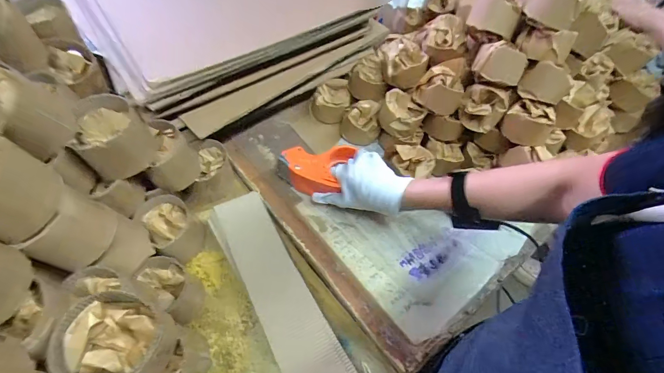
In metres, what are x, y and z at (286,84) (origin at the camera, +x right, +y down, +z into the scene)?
(-0.087, -0.196, 0.677)

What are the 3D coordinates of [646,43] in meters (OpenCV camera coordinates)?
(0.638, -0.289, 0.716)

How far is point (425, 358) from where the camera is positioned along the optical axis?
50.5 cm

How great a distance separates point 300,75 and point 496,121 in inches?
14.54

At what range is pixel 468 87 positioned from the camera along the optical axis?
59.0 centimetres

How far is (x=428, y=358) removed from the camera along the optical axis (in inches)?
19.86

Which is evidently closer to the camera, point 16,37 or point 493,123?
point 16,37

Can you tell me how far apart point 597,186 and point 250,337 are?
470 millimetres

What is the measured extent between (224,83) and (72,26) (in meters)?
0.254

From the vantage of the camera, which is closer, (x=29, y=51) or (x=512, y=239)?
(x=29, y=51)

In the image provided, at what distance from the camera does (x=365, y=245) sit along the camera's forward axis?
595 millimetres

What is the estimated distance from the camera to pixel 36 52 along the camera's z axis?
47.6 cm

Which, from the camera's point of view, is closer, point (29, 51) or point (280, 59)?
point (29, 51)

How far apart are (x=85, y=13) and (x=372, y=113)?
0.597 m

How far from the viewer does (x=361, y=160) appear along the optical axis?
1.930ft

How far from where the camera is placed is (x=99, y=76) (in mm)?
529

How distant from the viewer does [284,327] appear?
48.7 cm

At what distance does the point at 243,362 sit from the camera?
491 mm

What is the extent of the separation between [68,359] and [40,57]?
0.406 metres

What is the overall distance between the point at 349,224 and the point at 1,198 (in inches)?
17.74

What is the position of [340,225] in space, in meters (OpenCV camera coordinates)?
(0.014, 0.068, 0.615)
